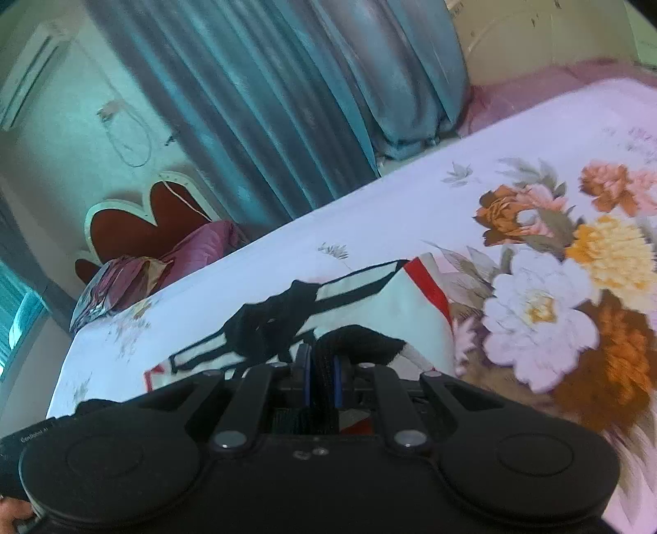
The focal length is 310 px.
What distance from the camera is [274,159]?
1441mm

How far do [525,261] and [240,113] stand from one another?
142.3 cm

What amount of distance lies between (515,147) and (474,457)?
1.657 ft

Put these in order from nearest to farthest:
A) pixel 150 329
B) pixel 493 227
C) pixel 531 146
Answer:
pixel 493 227 < pixel 531 146 < pixel 150 329

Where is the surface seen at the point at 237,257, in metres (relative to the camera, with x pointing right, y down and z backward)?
(-0.170, -0.047, -0.589)

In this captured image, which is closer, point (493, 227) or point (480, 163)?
point (493, 227)

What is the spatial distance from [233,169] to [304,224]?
3.619 ft

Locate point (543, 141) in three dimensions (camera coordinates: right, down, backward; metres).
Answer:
(0.352, -0.224, -0.359)

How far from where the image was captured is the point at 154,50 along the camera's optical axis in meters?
1.002

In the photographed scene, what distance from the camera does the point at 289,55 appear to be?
44.31 inches

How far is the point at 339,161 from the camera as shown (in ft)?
4.753

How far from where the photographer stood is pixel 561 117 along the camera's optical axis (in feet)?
1.196

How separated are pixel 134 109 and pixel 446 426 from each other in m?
1.888

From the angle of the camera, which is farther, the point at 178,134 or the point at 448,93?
the point at 178,134

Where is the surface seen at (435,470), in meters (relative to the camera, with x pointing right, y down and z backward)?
(0.021, 0.036, -0.047)

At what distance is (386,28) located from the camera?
0.968m

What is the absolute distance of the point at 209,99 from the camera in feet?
4.042

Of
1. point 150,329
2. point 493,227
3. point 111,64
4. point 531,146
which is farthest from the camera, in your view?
point 111,64

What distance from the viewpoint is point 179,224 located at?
1687mm

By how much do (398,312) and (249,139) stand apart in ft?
4.479

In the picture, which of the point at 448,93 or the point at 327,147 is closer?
the point at 448,93

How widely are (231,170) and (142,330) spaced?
109.7 centimetres

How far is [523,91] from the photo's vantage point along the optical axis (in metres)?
1.004
